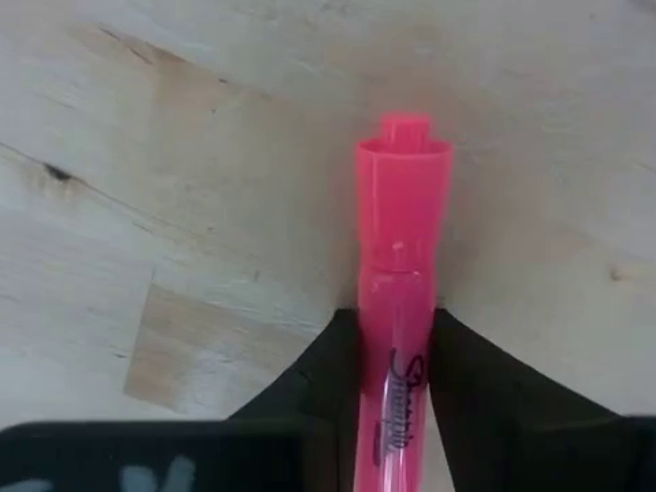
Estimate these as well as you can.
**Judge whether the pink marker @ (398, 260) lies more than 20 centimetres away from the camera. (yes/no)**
no

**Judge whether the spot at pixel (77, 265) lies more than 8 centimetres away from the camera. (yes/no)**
yes

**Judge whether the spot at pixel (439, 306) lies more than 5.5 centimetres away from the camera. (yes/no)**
yes

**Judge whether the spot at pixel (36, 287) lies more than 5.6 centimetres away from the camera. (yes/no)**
yes

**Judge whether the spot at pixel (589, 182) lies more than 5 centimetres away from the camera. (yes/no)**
yes

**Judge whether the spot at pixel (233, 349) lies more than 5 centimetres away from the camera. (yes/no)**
yes

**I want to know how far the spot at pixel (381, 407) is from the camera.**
~9.1 centimetres

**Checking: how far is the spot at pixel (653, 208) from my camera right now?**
~8.9 centimetres

